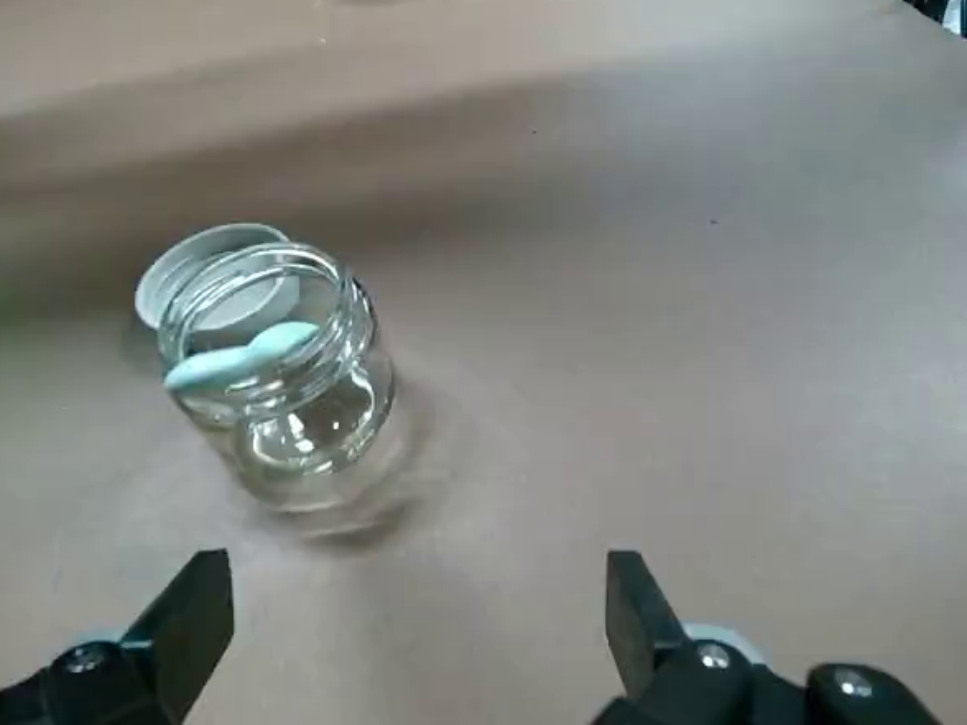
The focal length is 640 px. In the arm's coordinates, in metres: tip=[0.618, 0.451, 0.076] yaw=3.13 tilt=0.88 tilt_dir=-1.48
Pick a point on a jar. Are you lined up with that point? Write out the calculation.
Jar: at (295, 420)
Spot straight below the gripper: (464, 652)
Gap right in the image ≈ -0.067 m
Gap up in the image ≈ 0.086 m
Image right, in the arm's axes = (cos(yaw), sin(yaw)) = (cos(3.13), sin(3.13)) = (-1.000, 0.012)
Image up, in the arm's axes = (-sin(yaw), cos(yaw)) = (-0.012, -1.000)
Move = gap right · image right + gap up · image up = -0.067 · (-1.000, 0.012) + 0.086 · (-0.012, -1.000) = (0.066, -0.087) m
Target = tip + move = (0.618, 0.451) + (0.066, -0.087) = (0.684, 0.364) m
Length of the move = √(0.066² + (-0.087)²) = 0.109 m
Lined up (within 0.02 m)? 0.109 ≥ 0.02, so no
